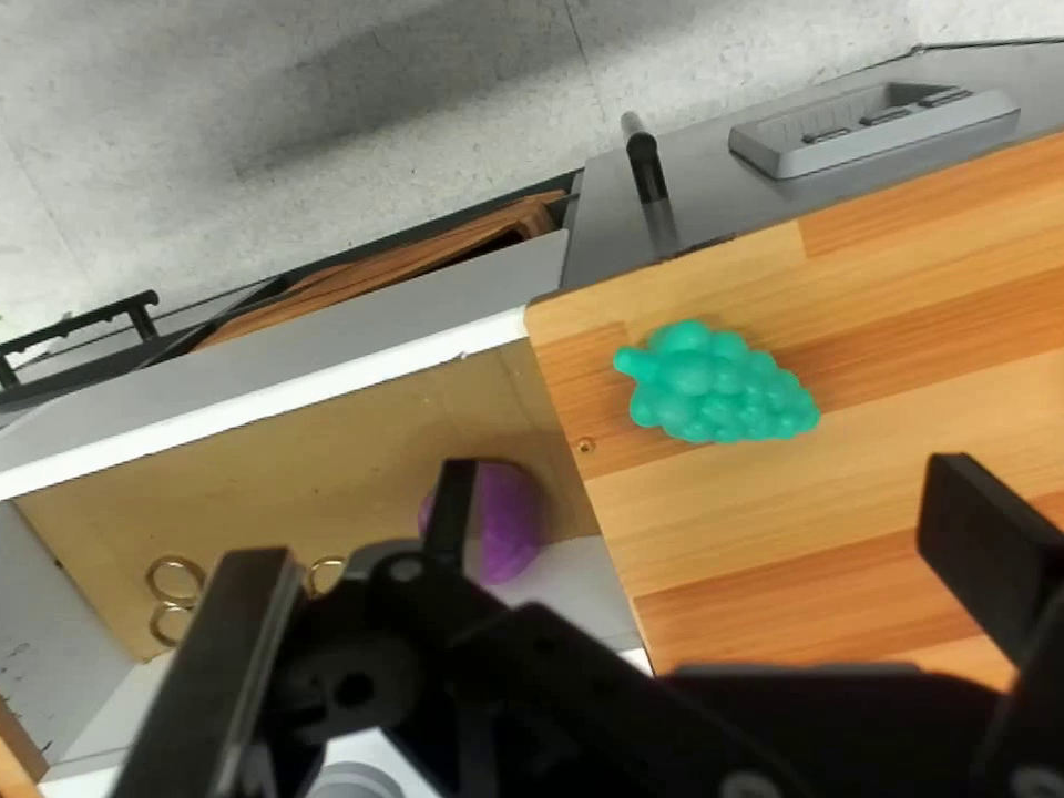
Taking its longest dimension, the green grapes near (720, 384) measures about 2.4 inches.
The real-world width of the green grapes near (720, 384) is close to 1.6 inches.
